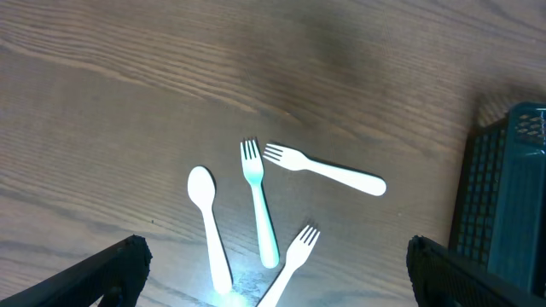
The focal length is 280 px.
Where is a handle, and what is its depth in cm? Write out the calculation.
Location: (266, 234)
Endpoints: (257, 185), (271, 267)
Apparent size = sqrt((271 - 257)^2 + (267 - 185)^2) = 83 px
True size: about 10.3 cm
Distance = focal length * true size / apparent size = 280 * 10.3 / 83 = 34.7 cm
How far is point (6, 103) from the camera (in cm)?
37.7
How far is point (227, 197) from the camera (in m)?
0.36
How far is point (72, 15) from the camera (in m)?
0.40
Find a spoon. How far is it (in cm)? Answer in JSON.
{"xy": [201, 191], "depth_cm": 35.5}
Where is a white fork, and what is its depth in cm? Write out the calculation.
Location: (281, 154)
Endpoints: (264, 151), (386, 188)
Apparent size = sqrt((386 - 264)^2 + (188 - 151)^2) = 127 px
True size: about 16.3 cm
Distance = focal length * true size / apparent size = 280 * 16.3 / 127 = 35.9 cm
